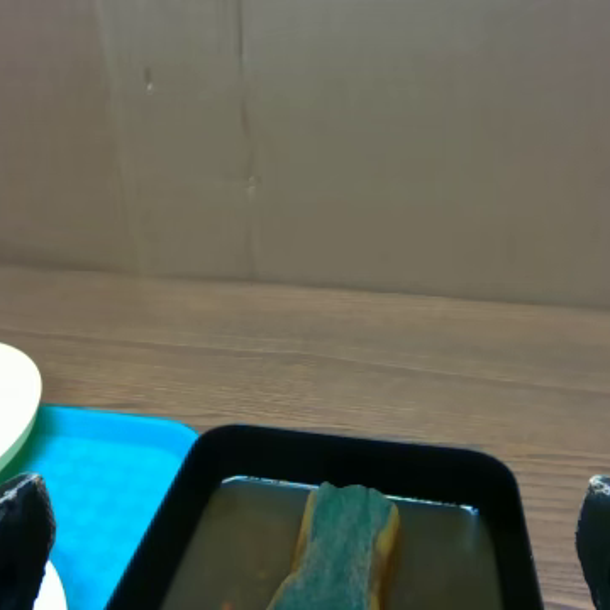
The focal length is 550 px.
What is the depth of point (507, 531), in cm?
29.5
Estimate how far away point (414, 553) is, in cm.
30.6
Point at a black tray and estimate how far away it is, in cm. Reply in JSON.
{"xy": [458, 480], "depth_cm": 32.8}
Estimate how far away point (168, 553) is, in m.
0.28
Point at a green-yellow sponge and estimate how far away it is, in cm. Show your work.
Pixel: (338, 576)
Edge pixels: (297, 543), (387, 567)
Size in the image = sqrt((387 - 297)^2 + (567 - 543)^2) = 93 px
Actual size: about 4.8 cm
Distance from the camera = focal length * actual size / size in the image = 550 * 4.8 / 93 = 28.4 cm
